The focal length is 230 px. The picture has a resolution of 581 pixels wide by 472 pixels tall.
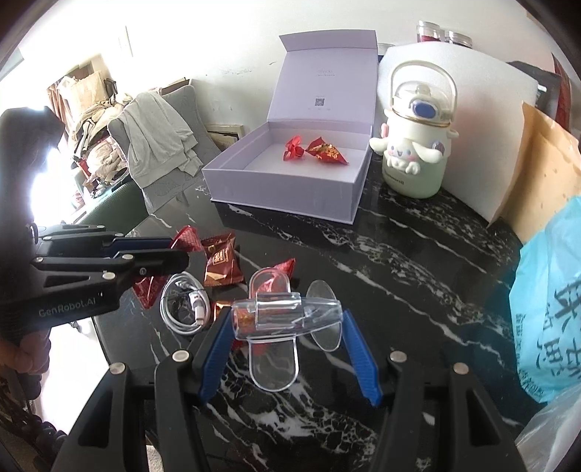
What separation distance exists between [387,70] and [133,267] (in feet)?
1.68

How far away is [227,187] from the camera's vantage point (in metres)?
0.32

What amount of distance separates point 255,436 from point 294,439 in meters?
0.03

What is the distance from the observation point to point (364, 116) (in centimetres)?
37.6

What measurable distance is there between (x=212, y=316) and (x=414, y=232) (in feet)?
0.82

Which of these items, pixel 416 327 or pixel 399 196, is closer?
pixel 416 327

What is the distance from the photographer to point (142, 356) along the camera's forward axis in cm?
17.8

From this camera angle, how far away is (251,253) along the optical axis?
262 millimetres

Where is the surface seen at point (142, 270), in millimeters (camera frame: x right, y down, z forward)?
(-92, 20, 119)

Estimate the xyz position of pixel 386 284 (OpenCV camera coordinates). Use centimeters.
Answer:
(9.7, 4.8, 21.1)

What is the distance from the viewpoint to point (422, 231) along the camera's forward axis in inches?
10.03

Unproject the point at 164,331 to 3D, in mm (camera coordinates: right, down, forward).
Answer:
(-134, 99, 199)

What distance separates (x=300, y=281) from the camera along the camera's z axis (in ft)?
0.75

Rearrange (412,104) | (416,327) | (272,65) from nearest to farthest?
1. (416,327)
2. (412,104)
3. (272,65)

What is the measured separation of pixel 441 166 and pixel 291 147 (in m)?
0.26

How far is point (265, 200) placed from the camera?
1.016ft

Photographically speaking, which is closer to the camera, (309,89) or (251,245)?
(251,245)

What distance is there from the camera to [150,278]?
5.68 inches

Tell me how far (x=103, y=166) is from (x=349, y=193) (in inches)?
84.99

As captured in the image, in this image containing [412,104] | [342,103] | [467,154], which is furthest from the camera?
[342,103]

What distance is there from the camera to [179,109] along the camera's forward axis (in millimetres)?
853

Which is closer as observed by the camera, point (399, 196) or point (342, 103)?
point (399, 196)

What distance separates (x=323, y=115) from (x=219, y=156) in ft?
0.72
